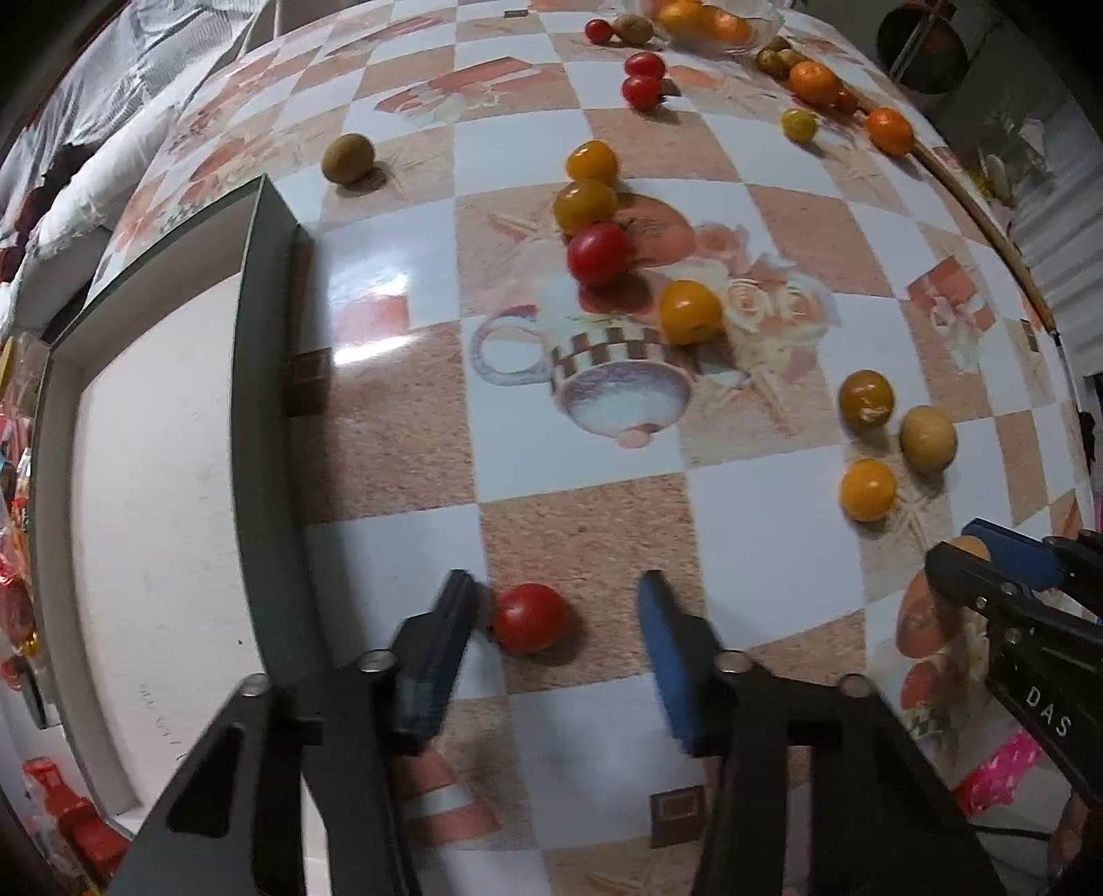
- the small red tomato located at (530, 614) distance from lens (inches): 4.3
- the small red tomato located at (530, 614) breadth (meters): 0.021
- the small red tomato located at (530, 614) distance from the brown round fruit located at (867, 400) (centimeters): 13.1
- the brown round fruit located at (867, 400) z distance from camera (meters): 0.117
